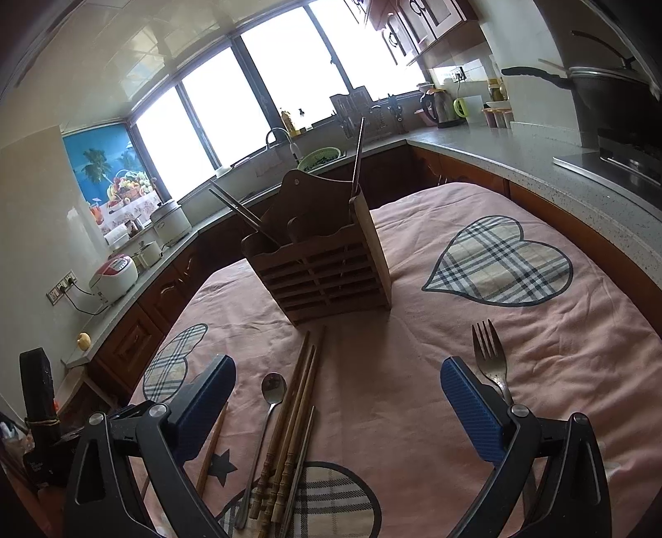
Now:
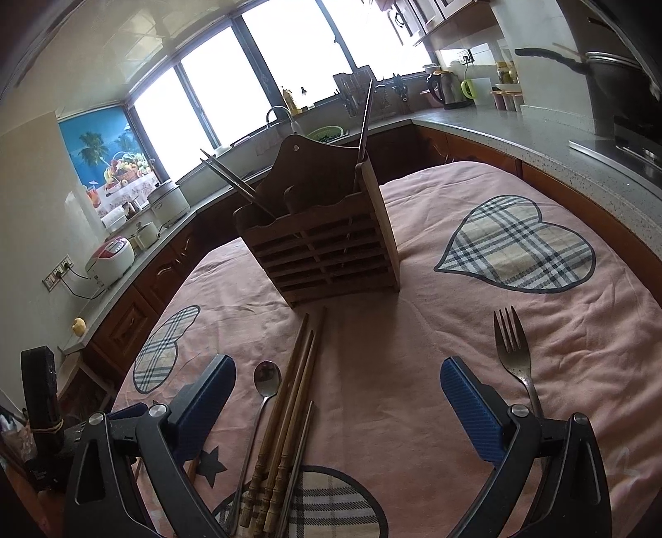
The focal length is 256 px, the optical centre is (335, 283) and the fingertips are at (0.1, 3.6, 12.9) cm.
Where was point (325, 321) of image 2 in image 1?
[325, 337]
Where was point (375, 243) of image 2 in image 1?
[367, 268]
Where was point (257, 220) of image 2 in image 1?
[263, 247]
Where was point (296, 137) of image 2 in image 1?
[297, 172]
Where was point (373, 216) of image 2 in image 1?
[365, 244]
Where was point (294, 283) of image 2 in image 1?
[296, 304]
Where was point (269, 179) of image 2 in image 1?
[273, 210]
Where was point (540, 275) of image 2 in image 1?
[518, 290]
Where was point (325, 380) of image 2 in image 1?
[325, 388]
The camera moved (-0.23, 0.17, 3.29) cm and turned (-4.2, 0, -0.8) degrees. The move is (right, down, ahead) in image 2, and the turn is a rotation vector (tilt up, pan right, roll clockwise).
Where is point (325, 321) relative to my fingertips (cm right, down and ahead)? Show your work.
Match in image 1: (325, 337)
Lens distortion: small
With the camera's turn undone = (325, 337) rotated by (4.2, 0, 0.8) degrees = (325, 318)
Disparity in y = 318 − 321 = -3 px, too small to triangulate
Depth ≈ 26.2 cm
Right of the camera = (x − centre x) × depth / focal length = (325 − 335) × 26.2 / 256 = -1.0 cm
Down from the camera = (y − centre y) × depth / focal length = (321 − 283) × 26.2 / 256 = 3.9 cm
Offset = (right, down, depth) − fingertips = (-1.0, 3.9, 26.2) − (0.1, 3.6, 12.9) = (-1.1, 0.3, 13.3) cm
If I closed now, would that point be between the fingertips? no
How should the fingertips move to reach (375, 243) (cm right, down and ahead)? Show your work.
Match in image 1: (367, 268)
Lens distortion: small
With the camera's turn undone = (367, 268) rotated by (4.2, 0, 0.8) degrees = (368, 250)
Disparity in x = 368 − 375 = -7 px, too small to triangulate
Depth ≈ 22.7 cm
Right of the camera = (x − centre x) × depth / focal length = (375 − 335) × 22.7 / 256 = 3.5 cm
Down from the camera = (y − centre y) × depth / focal length = (243 − 283) × 22.7 / 256 = -3.5 cm
Offset = (right, down, depth) − fingertips = (3.5, -3.5, 22.7) − (0.1, 3.6, 12.9) = (3.4, -7.1, 9.8) cm
If I closed now, would that point be between the fingertips? no
